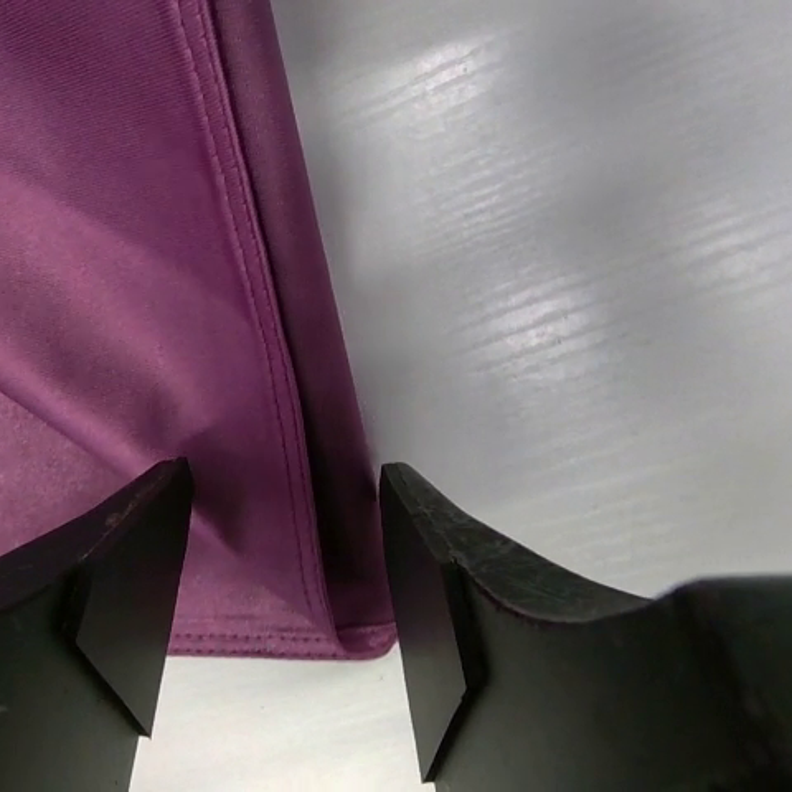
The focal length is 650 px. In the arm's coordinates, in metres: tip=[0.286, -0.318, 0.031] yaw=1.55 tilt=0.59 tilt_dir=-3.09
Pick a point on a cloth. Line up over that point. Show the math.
Cloth: pixel (51, 281)
Spot straight below the gripper: (285, 463)
Offset right in the image ≈ -0.056 m
Offset up in the image ≈ 0.043 m
Image right, in the arm's axes = (cos(yaw), sin(yaw)) = (cos(1.55), sin(1.55)) = (0.021, 1.000)
Image up, in the arm's axes = (-sin(yaw), cos(yaw)) = (-1.000, 0.021)
Move = offset right * image right + offset up * image up = -0.056 * (0.021, 1.000) + 0.043 * (-1.000, 0.021) = (-0.044, -0.055) m
Goal = tip + move = (0.286, -0.318) + (-0.044, -0.055) = (0.242, -0.373) m
Distance to move = sqrt((-0.044)^2 + (-0.055)^2) = 0.070 m
Lined up before the move (within 0.02 m)? 0.070 >= 0.02, so no
